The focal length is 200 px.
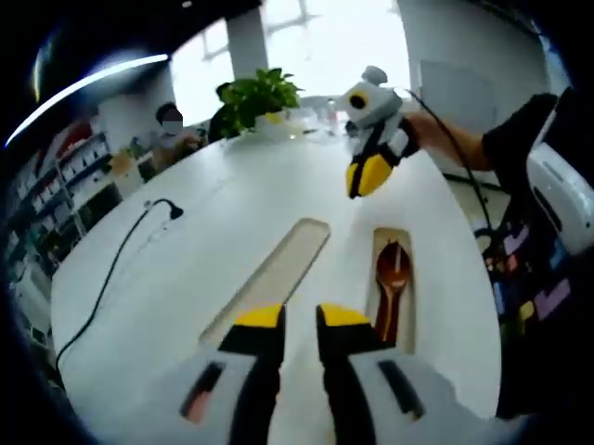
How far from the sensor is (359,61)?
1.59m

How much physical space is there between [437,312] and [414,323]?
0.103ft

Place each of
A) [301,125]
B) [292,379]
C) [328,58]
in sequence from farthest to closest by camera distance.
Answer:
[328,58]
[301,125]
[292,379]

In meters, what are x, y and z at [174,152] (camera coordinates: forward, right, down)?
(1.231, -1.023, -0.541)

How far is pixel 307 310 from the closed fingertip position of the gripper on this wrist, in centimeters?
7.5

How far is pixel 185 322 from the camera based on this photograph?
0.18m

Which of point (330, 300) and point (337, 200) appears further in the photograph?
point (337, 200)

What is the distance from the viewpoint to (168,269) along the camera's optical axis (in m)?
0.25

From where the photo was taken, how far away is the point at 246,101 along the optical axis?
2.493 ft

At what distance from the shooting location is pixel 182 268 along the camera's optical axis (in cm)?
25.2

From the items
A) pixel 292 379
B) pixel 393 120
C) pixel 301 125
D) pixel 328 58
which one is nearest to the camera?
pixel 292 379

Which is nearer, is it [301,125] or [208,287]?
[208,287]

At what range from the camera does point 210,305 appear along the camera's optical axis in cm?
19.8

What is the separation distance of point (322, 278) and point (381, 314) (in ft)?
0.27

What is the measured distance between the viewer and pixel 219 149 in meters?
0.92

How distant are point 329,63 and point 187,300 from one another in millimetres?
2516

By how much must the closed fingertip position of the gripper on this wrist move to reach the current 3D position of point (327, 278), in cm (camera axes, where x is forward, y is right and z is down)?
(9.3, 3.1, 1.7)

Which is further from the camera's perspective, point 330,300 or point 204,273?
point 204,273

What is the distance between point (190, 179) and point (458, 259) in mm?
749

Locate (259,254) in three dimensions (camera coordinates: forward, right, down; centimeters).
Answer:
(26.2, -6.0, 4.7)

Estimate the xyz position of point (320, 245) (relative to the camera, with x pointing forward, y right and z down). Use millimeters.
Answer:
(263, 25, 34)

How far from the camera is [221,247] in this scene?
0.28m

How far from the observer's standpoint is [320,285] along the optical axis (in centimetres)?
21.0

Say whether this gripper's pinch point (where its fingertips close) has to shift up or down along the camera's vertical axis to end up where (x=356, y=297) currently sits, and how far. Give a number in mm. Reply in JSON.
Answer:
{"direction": "down", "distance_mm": 31}

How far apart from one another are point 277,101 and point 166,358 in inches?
37.64

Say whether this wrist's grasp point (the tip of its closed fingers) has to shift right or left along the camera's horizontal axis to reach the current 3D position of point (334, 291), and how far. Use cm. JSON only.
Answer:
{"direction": "right", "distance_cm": 3.8}

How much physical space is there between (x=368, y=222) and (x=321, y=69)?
235.7 cm
